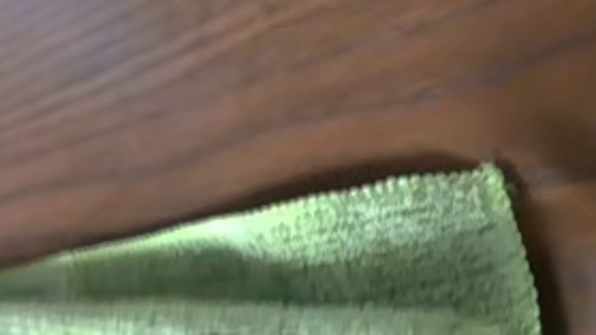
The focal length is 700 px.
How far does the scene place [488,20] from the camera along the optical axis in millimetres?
147

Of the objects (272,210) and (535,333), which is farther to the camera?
(272,210)

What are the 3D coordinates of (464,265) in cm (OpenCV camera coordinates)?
(3.6, 2.1, 14.8)

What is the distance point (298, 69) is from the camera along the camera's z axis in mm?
182

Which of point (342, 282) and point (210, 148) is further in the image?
point (210, 148)

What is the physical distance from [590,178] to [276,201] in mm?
83

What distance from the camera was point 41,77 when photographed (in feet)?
0.841

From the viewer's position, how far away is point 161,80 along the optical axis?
216 mm

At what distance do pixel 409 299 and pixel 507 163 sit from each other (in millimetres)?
39

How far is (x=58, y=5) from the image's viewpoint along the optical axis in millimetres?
252

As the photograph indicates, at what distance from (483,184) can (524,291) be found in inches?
0.94

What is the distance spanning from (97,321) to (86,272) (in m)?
0.039

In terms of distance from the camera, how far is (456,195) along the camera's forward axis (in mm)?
149

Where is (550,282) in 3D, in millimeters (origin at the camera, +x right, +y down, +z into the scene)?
(51, 24, 136)

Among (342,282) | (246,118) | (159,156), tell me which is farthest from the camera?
(159,156)

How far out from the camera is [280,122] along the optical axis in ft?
0.607

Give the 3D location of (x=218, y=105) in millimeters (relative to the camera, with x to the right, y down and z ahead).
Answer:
(-21, -17, 200)

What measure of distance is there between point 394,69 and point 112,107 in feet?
0.343

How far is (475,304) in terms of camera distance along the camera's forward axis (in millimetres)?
146

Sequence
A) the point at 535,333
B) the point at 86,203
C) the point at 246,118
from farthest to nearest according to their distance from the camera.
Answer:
the point at 86,203
the point at 246,118
the point at 535,333

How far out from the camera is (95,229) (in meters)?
0.233

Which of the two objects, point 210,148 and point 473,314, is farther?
point 210,148

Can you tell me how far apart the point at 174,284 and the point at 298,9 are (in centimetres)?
8.5
